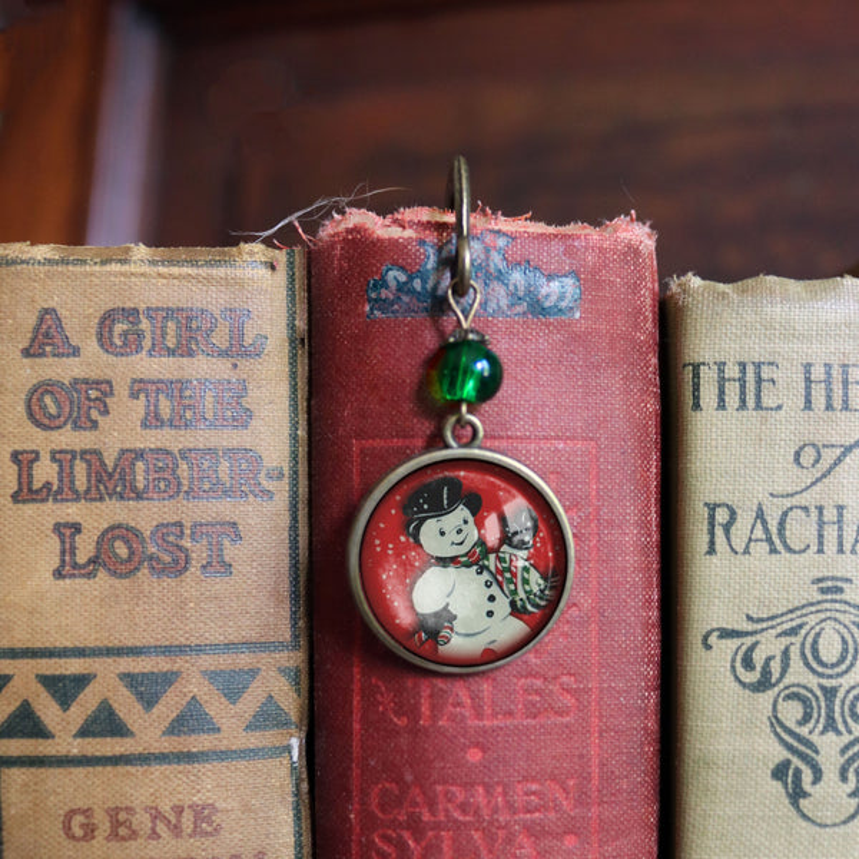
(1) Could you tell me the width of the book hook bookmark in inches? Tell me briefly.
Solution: I'd say 0.9 inches.
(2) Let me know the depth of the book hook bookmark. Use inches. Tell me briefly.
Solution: Roughly 5.3 inches.
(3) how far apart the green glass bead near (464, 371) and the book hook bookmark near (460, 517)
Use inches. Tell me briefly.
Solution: Approximately 0.6 inches.
